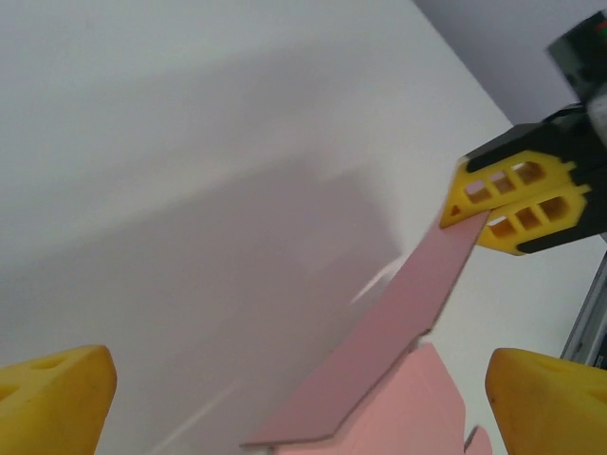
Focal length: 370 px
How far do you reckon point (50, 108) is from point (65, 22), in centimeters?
Approx. 9.3 cm
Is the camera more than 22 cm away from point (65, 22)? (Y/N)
Y
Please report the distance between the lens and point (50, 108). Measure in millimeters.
Approx. 275 mm
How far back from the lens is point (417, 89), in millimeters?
Approx. 530 mm
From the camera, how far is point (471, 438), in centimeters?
Approx. 31.7 cm
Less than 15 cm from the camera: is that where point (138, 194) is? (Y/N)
N
